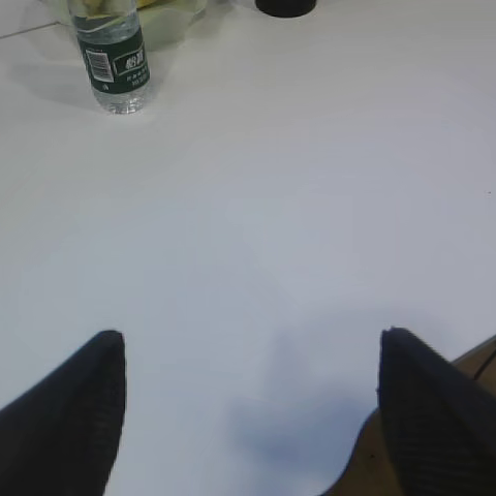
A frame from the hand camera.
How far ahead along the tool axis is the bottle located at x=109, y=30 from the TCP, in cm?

38.6 cm.

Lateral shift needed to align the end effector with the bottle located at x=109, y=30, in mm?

Left by 124 mm.

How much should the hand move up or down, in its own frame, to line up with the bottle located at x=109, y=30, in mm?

Up by 76 mm.

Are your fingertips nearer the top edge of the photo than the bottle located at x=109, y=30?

No.

